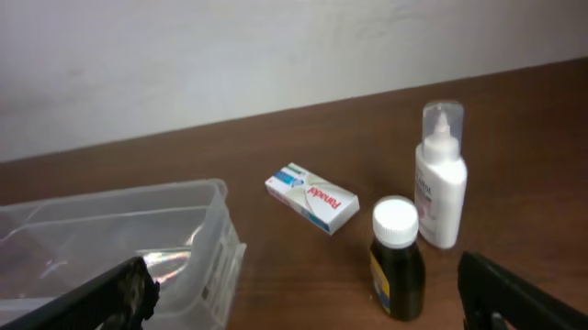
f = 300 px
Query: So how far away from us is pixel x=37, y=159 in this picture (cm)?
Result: 75.0 centimeters.
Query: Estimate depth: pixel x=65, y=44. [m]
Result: 0.595 meters.
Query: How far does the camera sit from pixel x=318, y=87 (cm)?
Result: 61.2 centimeters.
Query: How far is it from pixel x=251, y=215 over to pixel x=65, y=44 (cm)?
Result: 54.3 centimeters.
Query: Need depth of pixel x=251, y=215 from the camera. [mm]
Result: 404 millimeters.
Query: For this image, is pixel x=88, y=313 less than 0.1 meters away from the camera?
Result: Yes.
